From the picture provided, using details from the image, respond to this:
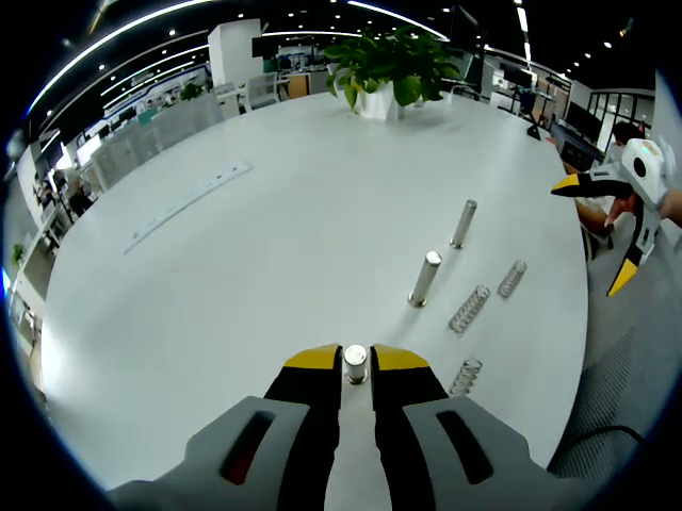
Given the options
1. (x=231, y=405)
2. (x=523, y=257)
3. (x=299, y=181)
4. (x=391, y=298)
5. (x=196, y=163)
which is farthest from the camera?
(x=196, y=163)

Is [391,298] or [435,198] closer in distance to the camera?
[391,298]

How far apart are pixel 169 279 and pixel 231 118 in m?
0.867

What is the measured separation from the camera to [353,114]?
0.616 meters

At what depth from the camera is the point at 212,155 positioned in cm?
45.1

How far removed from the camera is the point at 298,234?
0.248 meters

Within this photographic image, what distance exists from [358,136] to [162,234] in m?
0.434

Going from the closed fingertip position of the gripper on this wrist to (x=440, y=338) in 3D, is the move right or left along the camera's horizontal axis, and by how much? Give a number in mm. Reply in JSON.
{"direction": "right", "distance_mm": 70}

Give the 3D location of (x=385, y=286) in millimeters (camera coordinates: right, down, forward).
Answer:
(32, 34, 200)

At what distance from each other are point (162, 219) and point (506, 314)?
1.616ft

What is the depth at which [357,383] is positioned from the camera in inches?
5.60

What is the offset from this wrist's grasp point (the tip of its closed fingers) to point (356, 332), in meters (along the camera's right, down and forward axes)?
(0.002, 0.008, 0.055)

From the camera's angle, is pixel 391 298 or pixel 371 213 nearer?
pixel 391 298

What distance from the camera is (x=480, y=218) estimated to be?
265mm

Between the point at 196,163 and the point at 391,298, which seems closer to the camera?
the point at 391,298

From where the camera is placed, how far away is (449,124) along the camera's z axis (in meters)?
0.592

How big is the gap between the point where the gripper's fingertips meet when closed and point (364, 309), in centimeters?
7.1

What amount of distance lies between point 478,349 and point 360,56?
0.637 meters

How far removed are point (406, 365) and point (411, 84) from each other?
586mm

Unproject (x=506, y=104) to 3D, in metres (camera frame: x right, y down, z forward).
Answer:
(3.399, -3.128, 3.252)

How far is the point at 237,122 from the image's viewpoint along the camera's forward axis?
0.677 m

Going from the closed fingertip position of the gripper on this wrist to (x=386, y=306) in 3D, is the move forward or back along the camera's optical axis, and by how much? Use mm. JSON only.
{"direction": "forward", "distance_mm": 71}

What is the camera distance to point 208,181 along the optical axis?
354mm

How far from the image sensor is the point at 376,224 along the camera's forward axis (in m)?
0.258

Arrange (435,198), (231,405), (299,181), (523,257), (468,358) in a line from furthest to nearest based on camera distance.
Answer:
(299,181), (435,198), (523,257), (468,358), (231,405)

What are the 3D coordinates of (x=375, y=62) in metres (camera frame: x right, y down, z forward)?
(0.062, -0.455, 0.408)

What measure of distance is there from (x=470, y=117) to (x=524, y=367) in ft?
3.050
